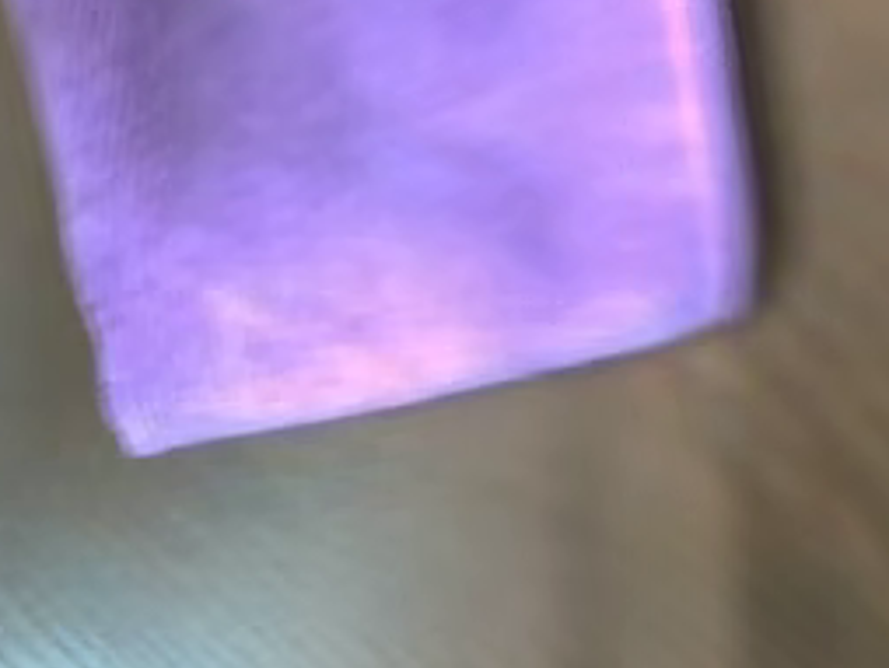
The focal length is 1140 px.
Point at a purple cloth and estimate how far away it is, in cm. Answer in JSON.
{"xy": [376, 40], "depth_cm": 23.1}
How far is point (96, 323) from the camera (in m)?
0.232
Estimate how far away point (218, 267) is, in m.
0.228
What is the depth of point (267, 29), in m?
0.230
